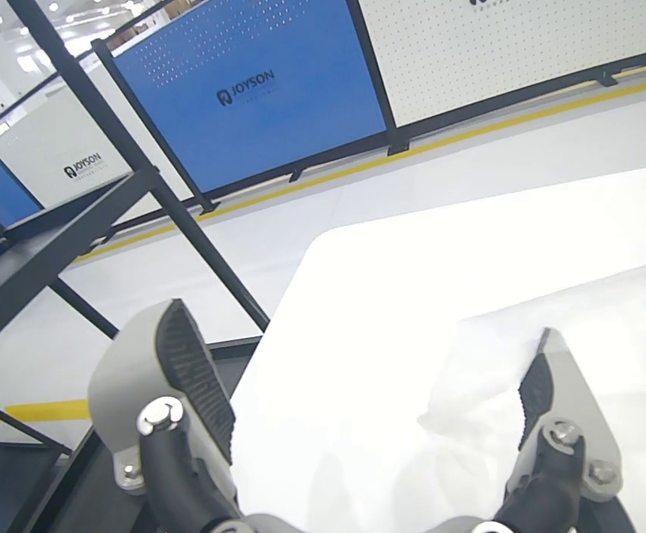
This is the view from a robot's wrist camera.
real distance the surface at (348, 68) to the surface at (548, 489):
2.3m
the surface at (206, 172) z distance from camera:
2.6m
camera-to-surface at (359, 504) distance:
0.2m
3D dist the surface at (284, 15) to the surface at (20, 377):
2.3m
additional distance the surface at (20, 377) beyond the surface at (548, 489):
1.9m
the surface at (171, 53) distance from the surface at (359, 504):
2.5m
